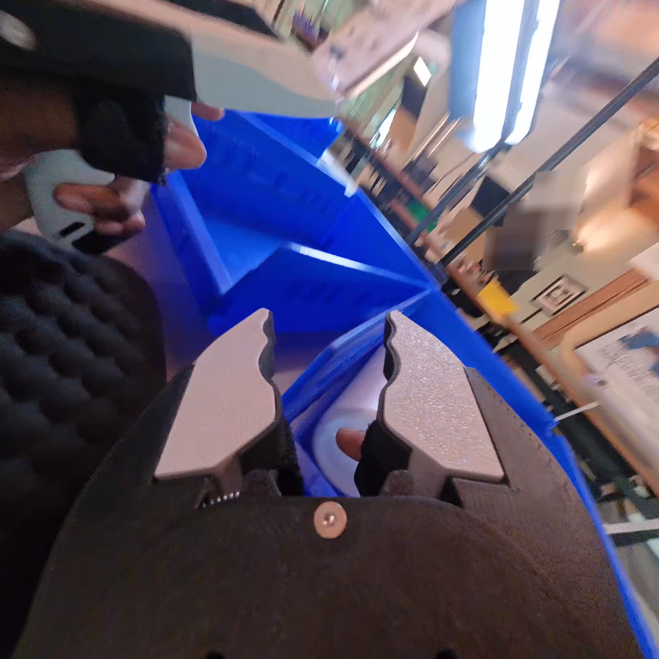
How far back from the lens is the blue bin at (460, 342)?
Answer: It's roughly 34.8 cm from the lens.
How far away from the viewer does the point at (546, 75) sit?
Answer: Its depth is about 56.8 cm.
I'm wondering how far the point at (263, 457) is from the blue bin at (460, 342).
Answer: Approximately 33.1 cm.
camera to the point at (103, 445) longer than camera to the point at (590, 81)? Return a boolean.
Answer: false
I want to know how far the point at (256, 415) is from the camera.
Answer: About 7.4 cm from the camera.
